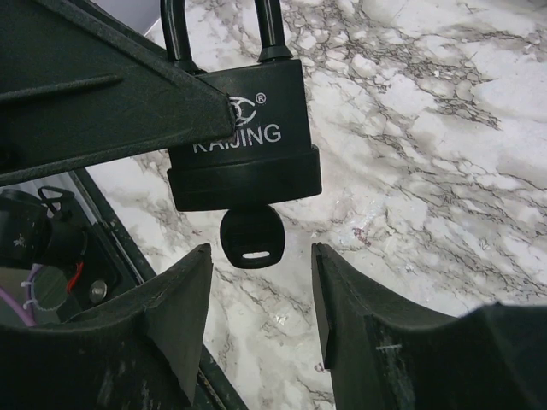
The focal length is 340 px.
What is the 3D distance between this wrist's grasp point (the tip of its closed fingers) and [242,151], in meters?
0.052

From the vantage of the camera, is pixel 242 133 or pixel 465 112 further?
pixel 465 112

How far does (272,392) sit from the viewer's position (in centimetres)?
33.4

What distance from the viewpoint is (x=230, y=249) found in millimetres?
136

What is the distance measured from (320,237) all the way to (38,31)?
0.302 metres

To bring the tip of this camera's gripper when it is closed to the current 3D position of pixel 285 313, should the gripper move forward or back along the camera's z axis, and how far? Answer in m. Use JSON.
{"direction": "forward", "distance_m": 0.203}

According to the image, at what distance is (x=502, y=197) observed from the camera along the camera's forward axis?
1.008ft

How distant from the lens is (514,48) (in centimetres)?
34.2

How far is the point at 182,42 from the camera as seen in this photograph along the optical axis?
115mm

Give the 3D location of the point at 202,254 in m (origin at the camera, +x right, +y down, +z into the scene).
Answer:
(-0.028, 0.018, 0.129)

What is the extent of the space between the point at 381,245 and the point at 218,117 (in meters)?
0.270

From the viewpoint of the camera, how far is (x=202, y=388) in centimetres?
36.3

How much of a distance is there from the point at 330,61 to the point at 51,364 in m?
0.440

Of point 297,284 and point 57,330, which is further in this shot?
point 297,284

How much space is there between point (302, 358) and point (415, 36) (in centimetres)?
38.1

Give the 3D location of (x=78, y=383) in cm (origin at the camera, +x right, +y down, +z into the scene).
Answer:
(-3.3, 2.9, 5.5)

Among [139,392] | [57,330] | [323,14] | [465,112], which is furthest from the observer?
[323,14]

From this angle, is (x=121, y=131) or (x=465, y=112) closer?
(x=121, y=131)

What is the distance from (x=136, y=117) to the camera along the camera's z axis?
105mm

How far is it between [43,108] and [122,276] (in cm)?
38.8

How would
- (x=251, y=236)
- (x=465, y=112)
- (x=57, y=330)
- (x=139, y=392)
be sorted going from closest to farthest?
(x=57, y=330), (x=139, y=392), (x=251, y=236), (x=465, y=112)

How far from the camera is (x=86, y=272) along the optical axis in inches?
18.28

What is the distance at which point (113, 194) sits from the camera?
0.501 m

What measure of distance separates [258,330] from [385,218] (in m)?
0.178

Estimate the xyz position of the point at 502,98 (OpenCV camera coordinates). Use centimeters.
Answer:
(22.8, -10.9, 33.2)

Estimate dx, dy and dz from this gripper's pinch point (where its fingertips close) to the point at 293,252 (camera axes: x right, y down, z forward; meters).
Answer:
(0.025, 0.030, 0.219)

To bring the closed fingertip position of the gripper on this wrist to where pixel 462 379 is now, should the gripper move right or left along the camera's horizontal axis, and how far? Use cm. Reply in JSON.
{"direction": "right", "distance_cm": 2.6}
